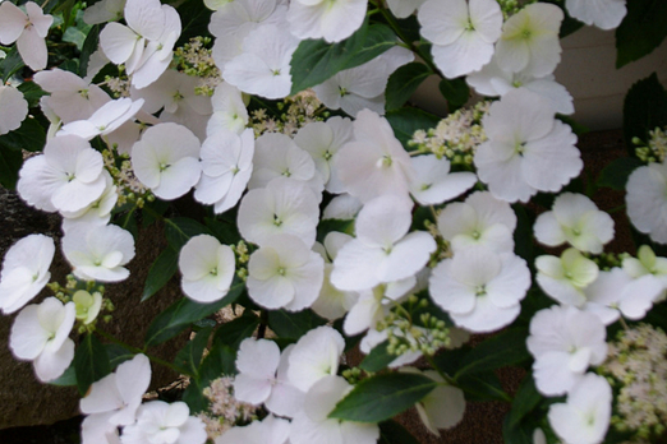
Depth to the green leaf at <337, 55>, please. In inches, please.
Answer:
22.9 in
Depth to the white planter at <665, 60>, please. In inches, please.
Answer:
27.4 in
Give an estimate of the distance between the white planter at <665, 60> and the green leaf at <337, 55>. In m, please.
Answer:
0.217 m
